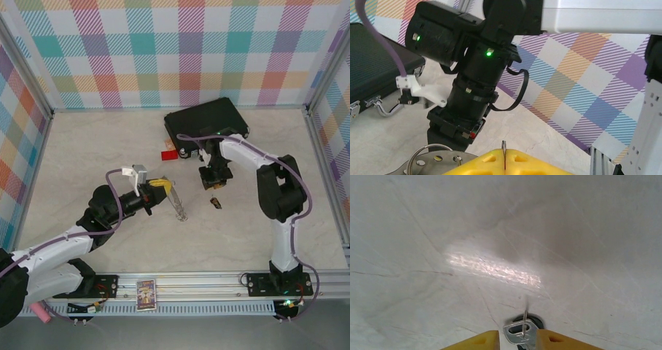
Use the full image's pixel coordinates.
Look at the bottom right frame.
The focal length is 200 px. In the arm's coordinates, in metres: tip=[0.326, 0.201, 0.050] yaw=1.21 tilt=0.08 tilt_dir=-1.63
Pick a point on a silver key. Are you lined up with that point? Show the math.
Silver key: at (523, 330)
Where the gripper would land: (521, 293)
Error right in the picture ~ 0.001 m
Error up in the picture ~ -0.031 m
Picture right, in the arm's axes = (cos(yaw), sin(yaw)) = (cos(1.21), sin(1.21)) = (0.353, 0.936)
Picture up, in the arm's axes = (-sin(yaw), cos(yaw)) = (-0.936, 0.353)
Move = error right * picture right + error up * picture up = 0.001 * (0.353, 0.936) + (-0.031) * (-0.936, 0.353) = (0.029, -0.010) m
New position = tip + move = (0.326, 0.201) + (0.029, -0.010) = (0.355, 0.191) m
Length of the move = sqrt(0.029**2 + (-0.010)**2) = 0.031 m
Lined up (within 0.02 m)? 0.031 >= 0.02, so no
